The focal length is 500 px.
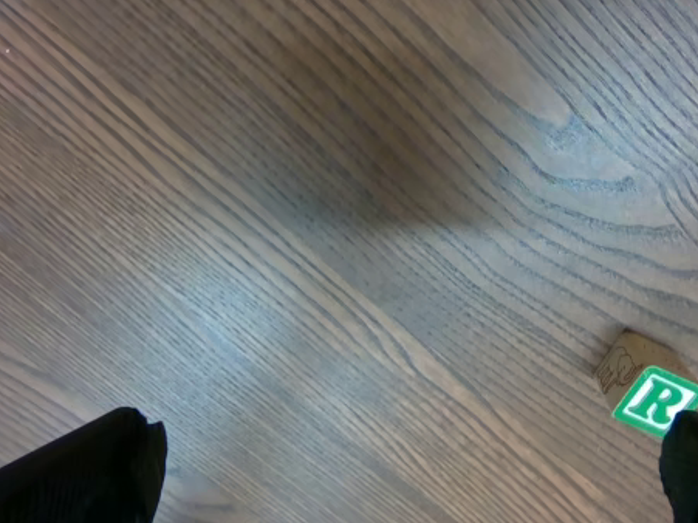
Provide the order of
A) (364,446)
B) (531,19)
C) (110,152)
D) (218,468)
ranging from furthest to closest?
1. (218,468)
2. (364,446)
3. (110,152)
4. (531,19)

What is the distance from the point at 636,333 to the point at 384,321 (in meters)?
0.121

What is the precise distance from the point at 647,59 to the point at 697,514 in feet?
0.569

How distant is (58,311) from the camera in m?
0.277

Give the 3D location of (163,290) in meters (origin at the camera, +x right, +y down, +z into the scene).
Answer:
(-0.092, 0.014, 0.262)

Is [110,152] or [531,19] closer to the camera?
[531,19]

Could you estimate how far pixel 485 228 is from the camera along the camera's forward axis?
222 millimetres

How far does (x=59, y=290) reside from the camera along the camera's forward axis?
272 mm

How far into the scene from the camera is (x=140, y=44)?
0.719 ft

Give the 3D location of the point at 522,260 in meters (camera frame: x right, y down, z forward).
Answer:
(0.080, 0.000, 0.224)

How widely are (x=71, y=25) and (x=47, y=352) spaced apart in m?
0.170

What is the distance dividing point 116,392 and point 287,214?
14.8cm

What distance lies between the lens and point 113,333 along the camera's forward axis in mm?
276

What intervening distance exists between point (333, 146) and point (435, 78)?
0.052 m

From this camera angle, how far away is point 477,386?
0.252 m

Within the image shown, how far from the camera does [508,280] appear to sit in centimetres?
22.9

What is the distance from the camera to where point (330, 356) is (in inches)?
10.25

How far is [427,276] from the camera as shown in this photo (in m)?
0.235

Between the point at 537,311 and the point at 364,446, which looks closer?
the point at 537,311

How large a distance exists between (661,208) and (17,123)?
0.290m

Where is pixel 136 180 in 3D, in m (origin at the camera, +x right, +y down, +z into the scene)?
(-0.097, -0.038, 0.242)

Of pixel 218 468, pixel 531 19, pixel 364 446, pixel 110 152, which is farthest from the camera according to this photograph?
pixel 218 468

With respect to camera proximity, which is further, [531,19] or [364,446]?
[364,446]
